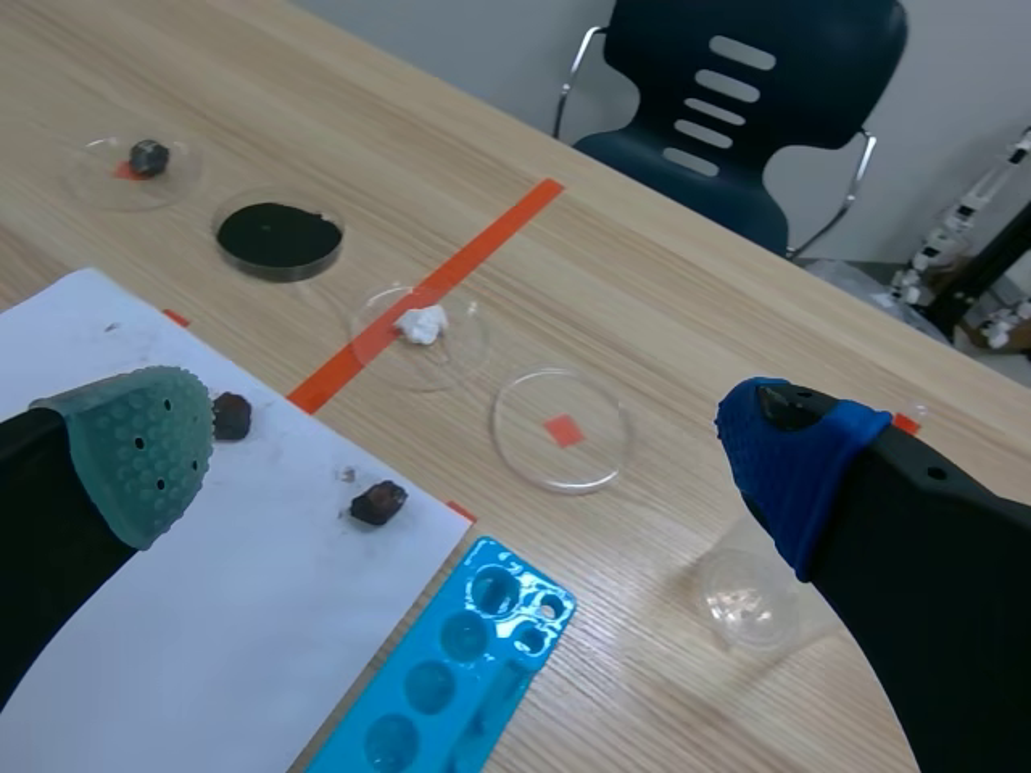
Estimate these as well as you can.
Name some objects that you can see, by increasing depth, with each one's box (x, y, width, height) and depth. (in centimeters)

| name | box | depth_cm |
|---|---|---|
| blue plastic palette | [308, 538, 267, 235] | 23.0 |
| white paper sheet | [0, 271, 467, 502] | 28.7 |
| clear plastic cup | [699, 515, 142, 140] | 32.4 |
| dark brown rock | [350, 482, 58, 45] | 32.7 |
| dark brown rock | [213, 393, 38, 48] | 34.5 |
| orange tape strip | [288, 179, 276, 235] | 38.0 |
| clear glass petri dish | [490, 366, 141, 128] | 40.4 |
| orange tape strip | [544, 414, 41, 35] | 40.4 |
| clear glass petri dish | [350, 285, 140, 106] | 42.8 |
| petri dish with black powder | [213, 187, 132, 95] | 44.8 |
| dark brown rock | [129, 140, 42, 39] | 45.1 |
| clear glass petri dish | [64, 130, 139, 81] | 45.2 |
| dark blue chair | [553, 0, 354, 258] | 107.4 |

